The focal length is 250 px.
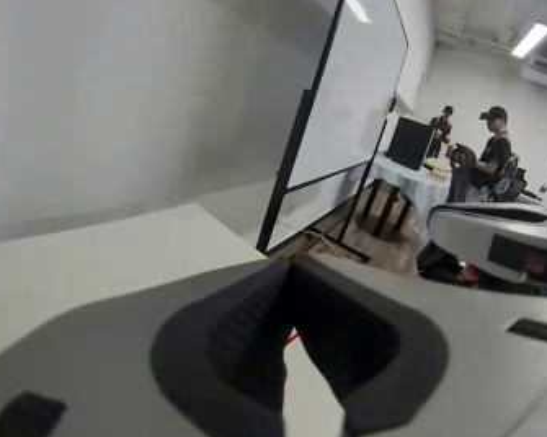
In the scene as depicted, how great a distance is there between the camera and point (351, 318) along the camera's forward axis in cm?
8.3

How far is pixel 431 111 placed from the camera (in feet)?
11.60

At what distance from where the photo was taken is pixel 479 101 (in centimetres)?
308.7

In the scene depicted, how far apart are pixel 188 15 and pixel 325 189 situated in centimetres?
160.7

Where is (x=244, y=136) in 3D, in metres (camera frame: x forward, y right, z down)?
(0.922, -0.117, -0.318)

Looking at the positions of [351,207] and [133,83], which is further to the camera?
[351,207]

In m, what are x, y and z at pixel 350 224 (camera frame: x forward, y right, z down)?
(2.316, 0.716, 0.073)

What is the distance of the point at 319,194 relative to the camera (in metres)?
1.86

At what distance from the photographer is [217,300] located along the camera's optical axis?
8.0 centimetres

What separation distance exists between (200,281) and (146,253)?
0.44m

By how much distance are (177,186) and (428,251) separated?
1.39m

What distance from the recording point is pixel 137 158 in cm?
63.1

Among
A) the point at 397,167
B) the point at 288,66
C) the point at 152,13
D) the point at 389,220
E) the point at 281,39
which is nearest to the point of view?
the point at 152,13

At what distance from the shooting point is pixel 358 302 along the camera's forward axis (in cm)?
7.9

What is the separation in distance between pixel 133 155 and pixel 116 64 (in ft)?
0.83

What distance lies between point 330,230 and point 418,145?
43.96 inches

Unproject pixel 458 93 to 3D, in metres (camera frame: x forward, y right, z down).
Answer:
(3.217, 3.205, -1.895)

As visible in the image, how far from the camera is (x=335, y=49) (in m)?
0.56

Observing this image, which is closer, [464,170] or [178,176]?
[178,176]

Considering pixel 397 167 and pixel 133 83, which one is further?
pixel 397 167

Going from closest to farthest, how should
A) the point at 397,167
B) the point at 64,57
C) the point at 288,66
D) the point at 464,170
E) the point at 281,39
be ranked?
the point at 64,57 → the point at 281,39 → the point at 288,66 → the point at 464,170 → the point at 397,167

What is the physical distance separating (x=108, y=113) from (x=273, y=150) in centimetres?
76.9

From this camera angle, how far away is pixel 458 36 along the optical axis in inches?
104.79
